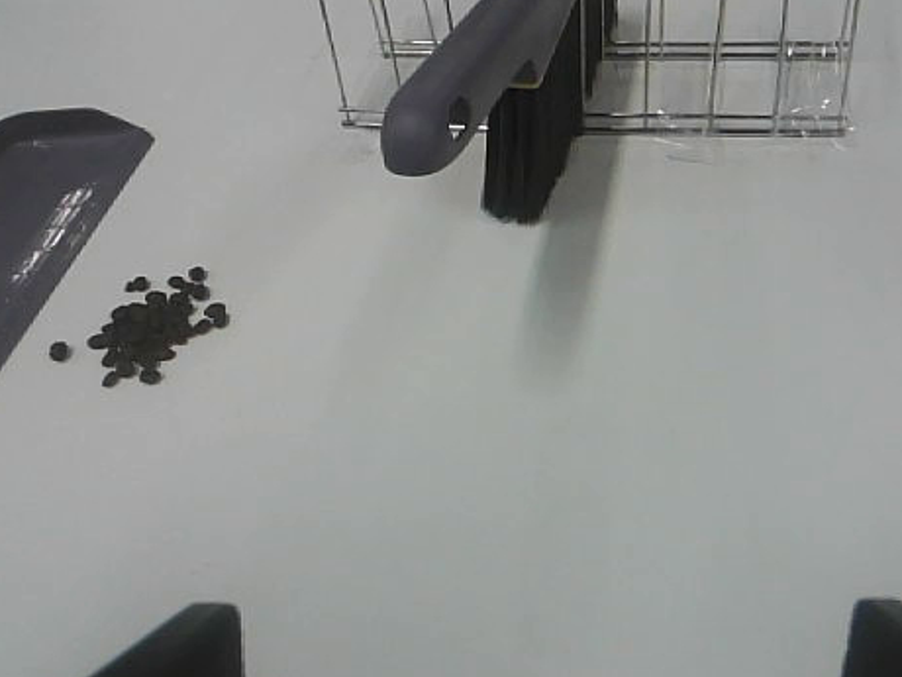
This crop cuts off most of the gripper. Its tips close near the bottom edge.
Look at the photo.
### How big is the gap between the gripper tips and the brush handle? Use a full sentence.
The distance from the fingertips to the brush handle is 328 mm.

